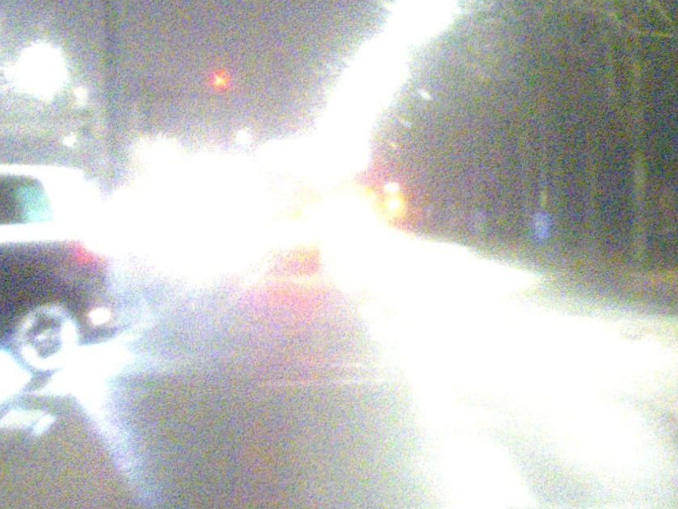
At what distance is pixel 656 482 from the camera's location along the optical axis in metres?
15.5

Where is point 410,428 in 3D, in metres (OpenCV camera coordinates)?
(0.50, 1.21, 19.24)

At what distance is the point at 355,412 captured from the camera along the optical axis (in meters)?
20.4

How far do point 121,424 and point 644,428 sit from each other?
3743 millimetres

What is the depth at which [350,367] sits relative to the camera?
26121 millimetres

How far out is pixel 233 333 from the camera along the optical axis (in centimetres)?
4234

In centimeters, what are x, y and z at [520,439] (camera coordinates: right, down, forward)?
(122, 122, 1842)

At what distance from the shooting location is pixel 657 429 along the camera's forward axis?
1904cm

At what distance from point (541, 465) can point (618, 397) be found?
570 cm

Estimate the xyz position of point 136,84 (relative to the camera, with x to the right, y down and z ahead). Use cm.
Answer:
(-334, -276, 4537)

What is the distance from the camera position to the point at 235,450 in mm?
17527

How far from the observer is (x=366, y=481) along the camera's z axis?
50.7 ft

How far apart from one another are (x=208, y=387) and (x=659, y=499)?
8.35m

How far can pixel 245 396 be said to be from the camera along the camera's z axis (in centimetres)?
2189

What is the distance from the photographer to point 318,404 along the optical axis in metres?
21.1
